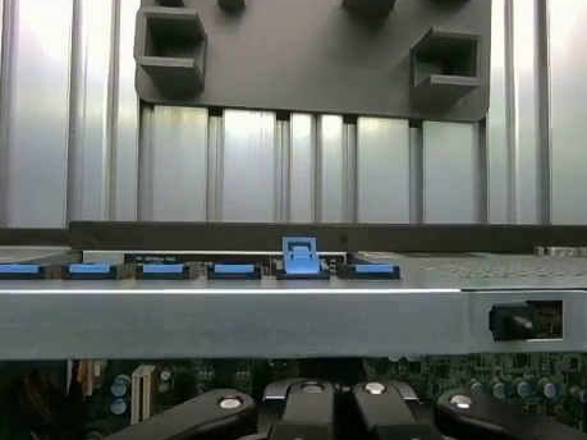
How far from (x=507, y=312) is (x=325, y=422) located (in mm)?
60

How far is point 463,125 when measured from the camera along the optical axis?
30.4 cm

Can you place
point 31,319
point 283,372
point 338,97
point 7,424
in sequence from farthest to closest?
point 338,97 → point 283,372 → point 7,424 → point 31,319

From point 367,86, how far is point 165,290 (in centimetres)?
21.2

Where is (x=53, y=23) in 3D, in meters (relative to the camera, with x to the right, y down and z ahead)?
(-0.143, -0.117, 0.295)

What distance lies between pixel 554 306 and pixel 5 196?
0.936 feet

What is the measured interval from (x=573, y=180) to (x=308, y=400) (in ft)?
0.885

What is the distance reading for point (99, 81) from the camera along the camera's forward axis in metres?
0.295

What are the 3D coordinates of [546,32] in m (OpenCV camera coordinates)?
(0.160, -0.119, 0.307)

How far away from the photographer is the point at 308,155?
0.984ft

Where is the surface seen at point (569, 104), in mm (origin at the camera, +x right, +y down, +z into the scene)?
(174, -73, 307)

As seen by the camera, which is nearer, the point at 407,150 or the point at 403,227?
the point at 403,227

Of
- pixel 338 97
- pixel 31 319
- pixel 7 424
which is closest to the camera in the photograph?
pixel 31 319

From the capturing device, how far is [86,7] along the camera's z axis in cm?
29.6

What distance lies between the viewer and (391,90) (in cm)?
29.9

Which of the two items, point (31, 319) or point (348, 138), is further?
point (348, 138)

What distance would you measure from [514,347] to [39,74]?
11.37 inches

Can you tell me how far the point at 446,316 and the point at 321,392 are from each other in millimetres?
39

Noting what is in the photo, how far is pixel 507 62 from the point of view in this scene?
306mm

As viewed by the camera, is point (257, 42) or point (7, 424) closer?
point (7, 424)

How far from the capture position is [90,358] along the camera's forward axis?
12.4 centimetres

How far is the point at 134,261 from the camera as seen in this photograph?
0.275 meters

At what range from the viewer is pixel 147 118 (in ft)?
0.974
